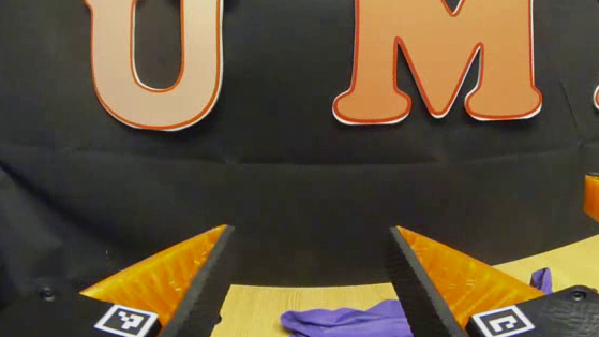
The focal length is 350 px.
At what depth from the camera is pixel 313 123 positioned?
21.47 inches

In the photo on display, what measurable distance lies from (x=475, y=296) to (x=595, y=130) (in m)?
0.687

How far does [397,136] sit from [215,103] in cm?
30.4

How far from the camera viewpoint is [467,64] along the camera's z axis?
1.556 feet

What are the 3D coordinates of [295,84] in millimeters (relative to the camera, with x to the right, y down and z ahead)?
(-7, -149, 523)

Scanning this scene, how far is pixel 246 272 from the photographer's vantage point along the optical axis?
721 mm

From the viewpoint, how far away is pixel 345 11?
47.3 cm

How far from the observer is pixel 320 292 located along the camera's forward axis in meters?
0.721

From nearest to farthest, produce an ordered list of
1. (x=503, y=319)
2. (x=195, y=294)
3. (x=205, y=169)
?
(x=503, y=319) < (x=195, y=294) < (x=205, y=169)

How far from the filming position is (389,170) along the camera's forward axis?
57.1cm

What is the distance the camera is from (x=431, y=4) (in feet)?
1.467

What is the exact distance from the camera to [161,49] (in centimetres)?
52.7

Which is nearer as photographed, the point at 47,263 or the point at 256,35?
the point at 256,35

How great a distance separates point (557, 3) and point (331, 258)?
70.4 cm

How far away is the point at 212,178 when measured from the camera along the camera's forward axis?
0.608 metres

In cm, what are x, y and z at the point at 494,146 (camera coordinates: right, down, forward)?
(34.1, -2.7, 53.4)

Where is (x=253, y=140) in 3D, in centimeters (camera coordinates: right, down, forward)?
(-7.7, -5.2, 56.7)

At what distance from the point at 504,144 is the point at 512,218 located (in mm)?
203

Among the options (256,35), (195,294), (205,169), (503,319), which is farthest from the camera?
(205,169)

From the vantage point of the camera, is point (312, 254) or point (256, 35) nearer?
point (256, 35)

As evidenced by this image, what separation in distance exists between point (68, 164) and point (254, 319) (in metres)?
0.529

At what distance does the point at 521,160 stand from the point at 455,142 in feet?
0.501

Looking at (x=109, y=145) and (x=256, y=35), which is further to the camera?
(x=109, y=145)
